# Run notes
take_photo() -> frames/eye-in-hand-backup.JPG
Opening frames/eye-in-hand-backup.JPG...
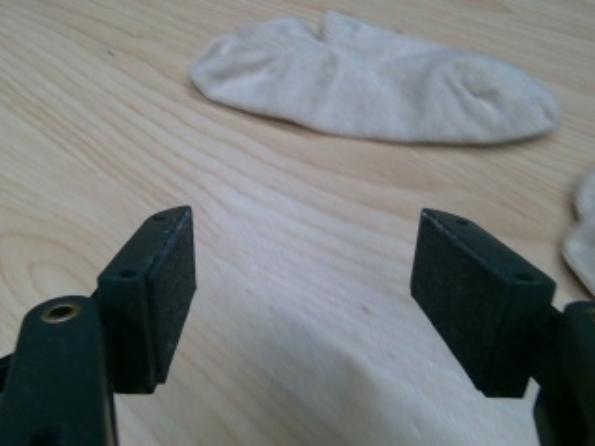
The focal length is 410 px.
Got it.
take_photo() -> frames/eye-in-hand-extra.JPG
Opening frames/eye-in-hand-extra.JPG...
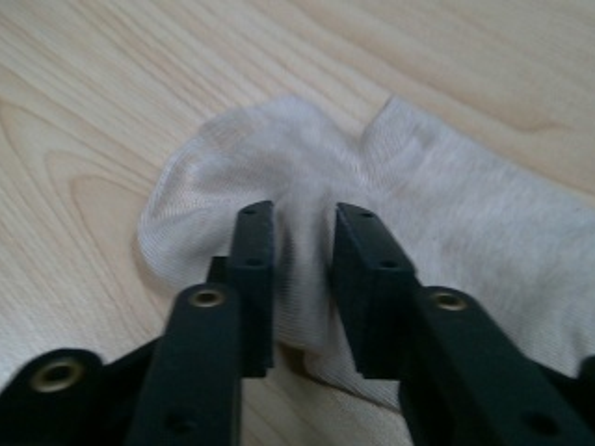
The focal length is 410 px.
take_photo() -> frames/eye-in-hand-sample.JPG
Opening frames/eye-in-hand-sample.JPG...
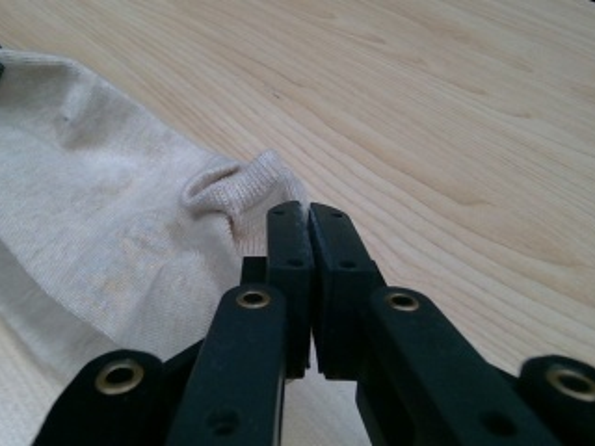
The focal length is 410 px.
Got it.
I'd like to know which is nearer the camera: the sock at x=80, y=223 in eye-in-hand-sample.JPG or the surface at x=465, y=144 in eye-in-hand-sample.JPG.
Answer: sock at x=80, y=223 in eye-in-hand-sample.JPG
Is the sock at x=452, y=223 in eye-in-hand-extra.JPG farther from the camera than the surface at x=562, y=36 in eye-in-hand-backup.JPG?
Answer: Nope
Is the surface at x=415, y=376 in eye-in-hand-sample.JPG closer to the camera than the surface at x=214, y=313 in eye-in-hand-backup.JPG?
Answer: Yep
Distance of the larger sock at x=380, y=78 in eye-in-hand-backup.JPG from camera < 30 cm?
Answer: Yep
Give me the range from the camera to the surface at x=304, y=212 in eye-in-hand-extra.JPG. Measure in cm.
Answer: 10.0
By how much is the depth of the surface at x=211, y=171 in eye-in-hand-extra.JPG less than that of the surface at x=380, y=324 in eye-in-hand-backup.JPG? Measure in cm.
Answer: 3.3
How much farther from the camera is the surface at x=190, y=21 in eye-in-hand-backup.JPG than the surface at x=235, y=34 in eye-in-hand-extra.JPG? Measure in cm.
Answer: 8.3
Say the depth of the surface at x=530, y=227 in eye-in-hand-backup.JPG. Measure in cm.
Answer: 16.6
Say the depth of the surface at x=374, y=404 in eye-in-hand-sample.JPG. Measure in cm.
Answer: 7.0
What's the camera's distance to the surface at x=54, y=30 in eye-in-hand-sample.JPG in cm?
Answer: 27.4
